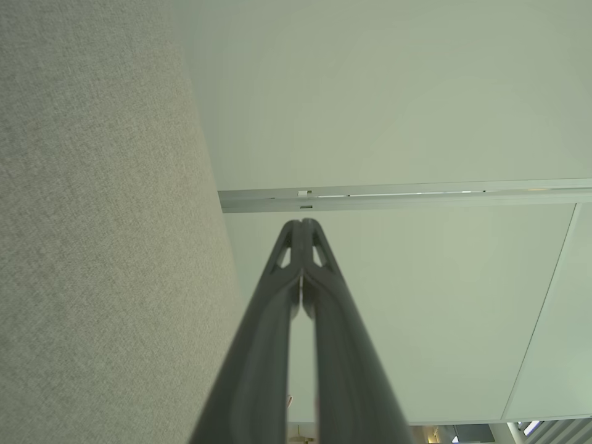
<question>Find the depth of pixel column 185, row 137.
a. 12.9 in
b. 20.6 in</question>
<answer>a.</answer>
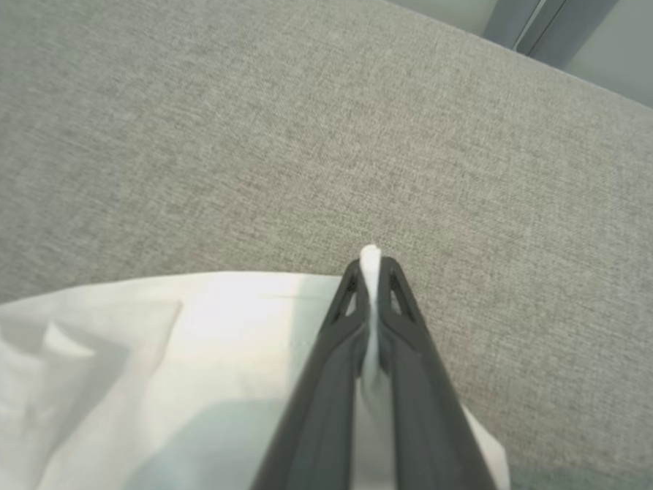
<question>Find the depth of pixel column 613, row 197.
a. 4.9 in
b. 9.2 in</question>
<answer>a.</answer>
